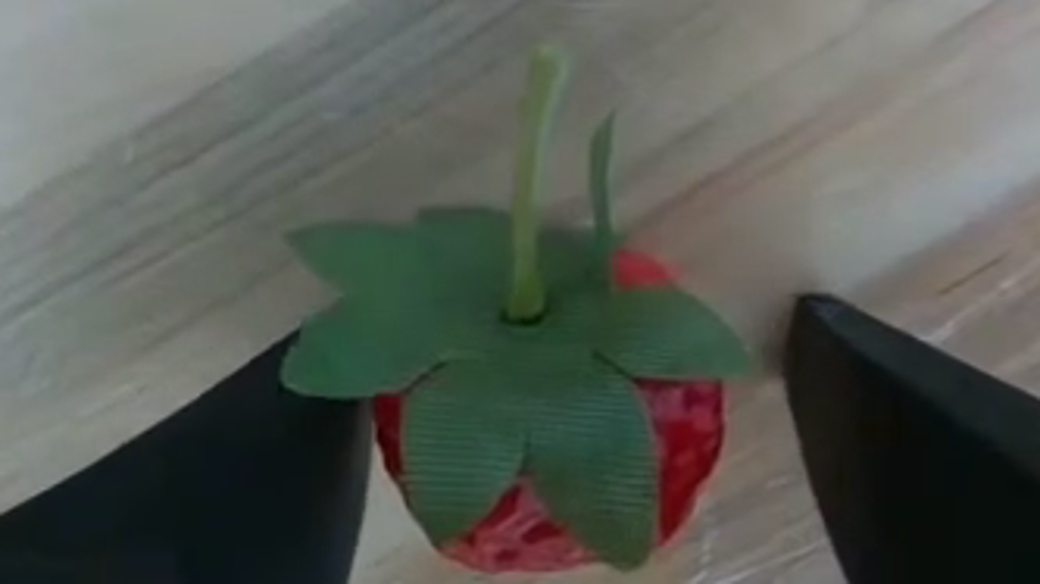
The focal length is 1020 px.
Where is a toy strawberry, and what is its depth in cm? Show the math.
Pixel: (532, 357)
Opposite edges: (420, 214), (665, 541)
Span in the image = sqrt((665 - 420)^2 + (541 - 214)^2) = 409 px
Real span: about 4.0 cm
Depth = focal length * real span / span in the image = 1020 * 4.0 / 409 = 10.0 cm
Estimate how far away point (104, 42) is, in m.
0.102
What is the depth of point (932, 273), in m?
0.107
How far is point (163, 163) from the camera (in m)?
0.105
